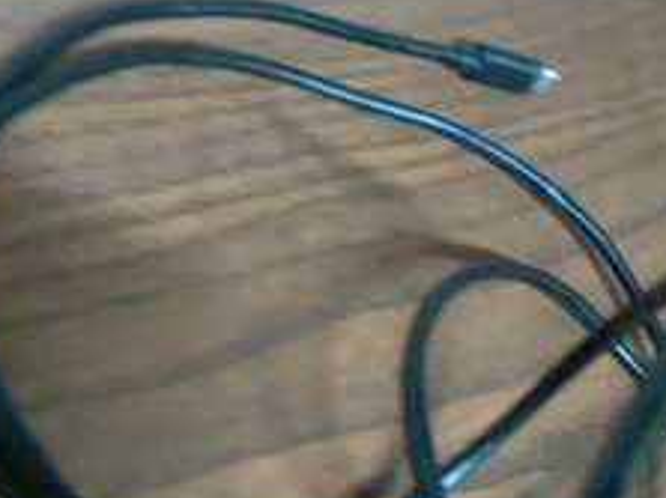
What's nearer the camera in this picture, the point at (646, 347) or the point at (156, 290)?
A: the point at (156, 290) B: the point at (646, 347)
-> A
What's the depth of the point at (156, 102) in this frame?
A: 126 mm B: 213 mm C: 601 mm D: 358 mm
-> B
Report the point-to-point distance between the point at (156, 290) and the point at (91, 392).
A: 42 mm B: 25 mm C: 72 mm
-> B
